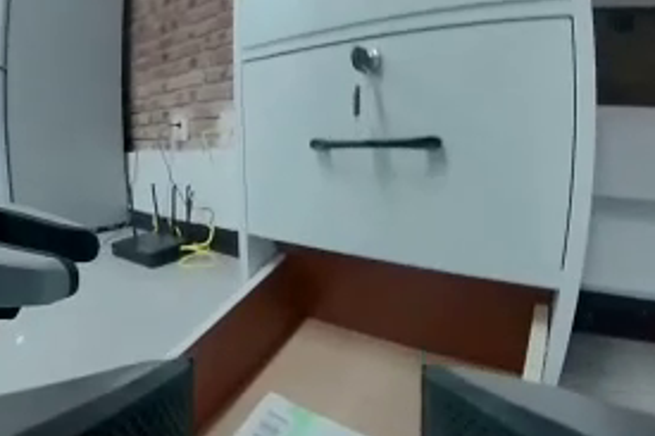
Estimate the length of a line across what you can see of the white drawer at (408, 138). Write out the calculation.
Physical size ≈ 18.2 cm
Endpoints: (408, 34), (408, 263)
Apparent size = 263 - 34 = 229 px
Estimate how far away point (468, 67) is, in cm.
23.9
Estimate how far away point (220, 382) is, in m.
0.348
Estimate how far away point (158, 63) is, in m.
1.381
